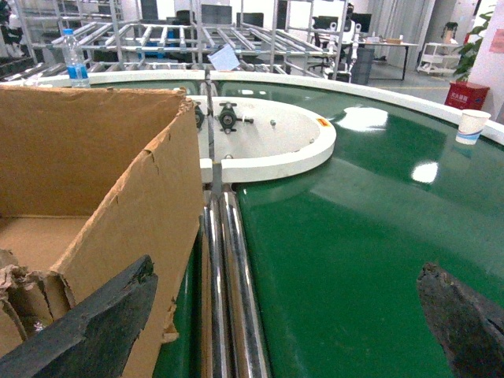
What is the maximum extent of the paper cup? Answer in millimetres. A rough figure will do. Answer: 99mm
How far from the white hub is the paper cup? Answer in millimetres. A rough figure will do. Answer: 576mm
